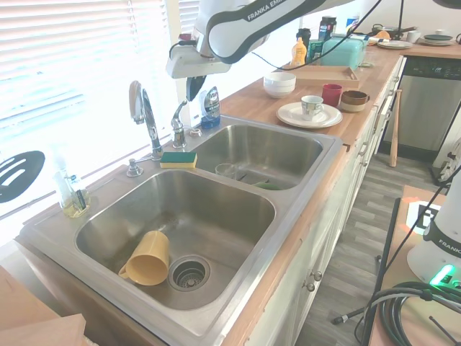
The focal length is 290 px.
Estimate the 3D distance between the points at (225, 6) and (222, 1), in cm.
1.2
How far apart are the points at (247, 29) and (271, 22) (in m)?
0.047
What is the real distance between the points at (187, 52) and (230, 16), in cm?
18.2
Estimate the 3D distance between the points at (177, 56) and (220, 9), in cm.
14.6
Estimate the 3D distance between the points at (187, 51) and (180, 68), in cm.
4.5
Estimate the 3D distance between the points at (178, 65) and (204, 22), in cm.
11.8
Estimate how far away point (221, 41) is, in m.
0.568
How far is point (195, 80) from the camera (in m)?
0.797
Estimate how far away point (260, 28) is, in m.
0.538
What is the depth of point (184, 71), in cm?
73.4
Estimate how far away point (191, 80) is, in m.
0.789
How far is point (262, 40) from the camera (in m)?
0.641
